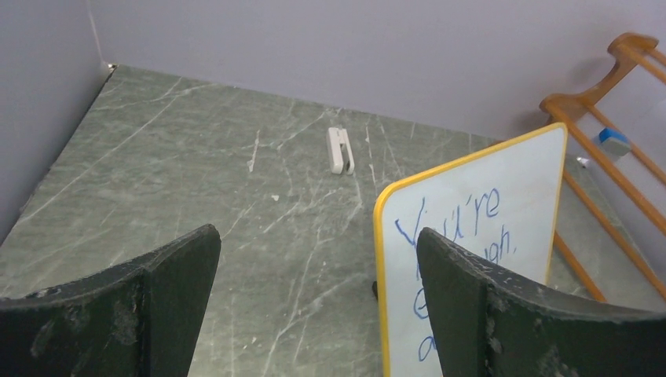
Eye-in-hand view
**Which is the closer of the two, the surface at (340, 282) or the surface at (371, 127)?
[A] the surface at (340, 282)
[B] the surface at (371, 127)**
A

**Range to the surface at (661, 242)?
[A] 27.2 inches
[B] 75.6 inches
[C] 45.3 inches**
A

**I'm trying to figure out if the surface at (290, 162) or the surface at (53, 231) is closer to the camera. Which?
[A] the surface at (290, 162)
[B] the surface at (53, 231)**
B

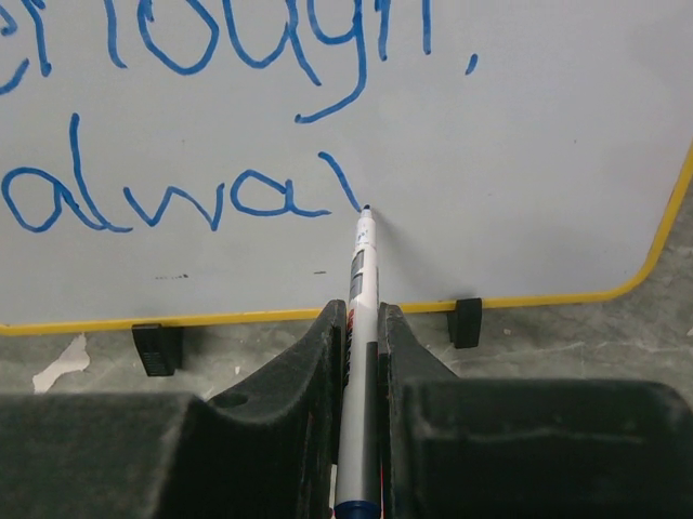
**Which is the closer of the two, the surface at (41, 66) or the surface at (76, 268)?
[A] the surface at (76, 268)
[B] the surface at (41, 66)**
B

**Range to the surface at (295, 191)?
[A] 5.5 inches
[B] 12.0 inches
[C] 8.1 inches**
C

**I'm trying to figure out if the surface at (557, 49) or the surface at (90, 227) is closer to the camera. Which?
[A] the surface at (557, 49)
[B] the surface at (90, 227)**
A

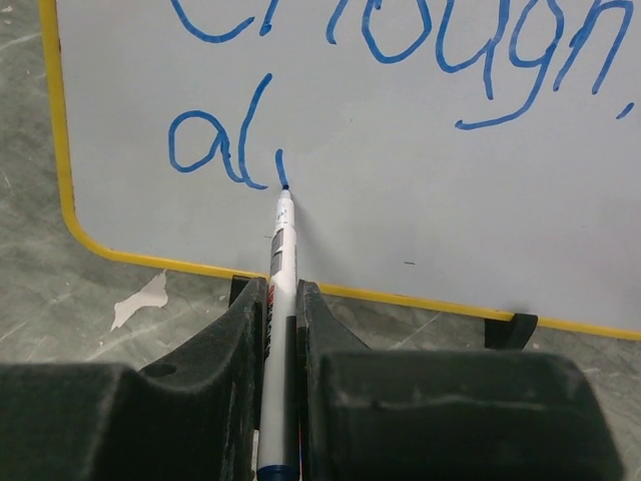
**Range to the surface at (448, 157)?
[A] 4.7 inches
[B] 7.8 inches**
B

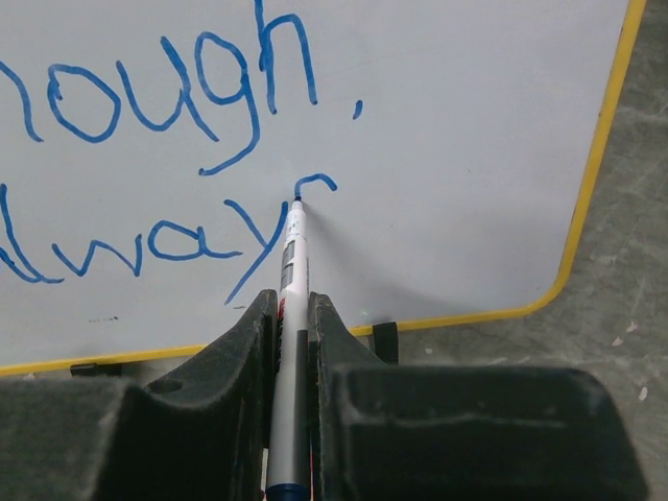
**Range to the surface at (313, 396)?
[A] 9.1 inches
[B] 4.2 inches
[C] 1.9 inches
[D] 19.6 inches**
B

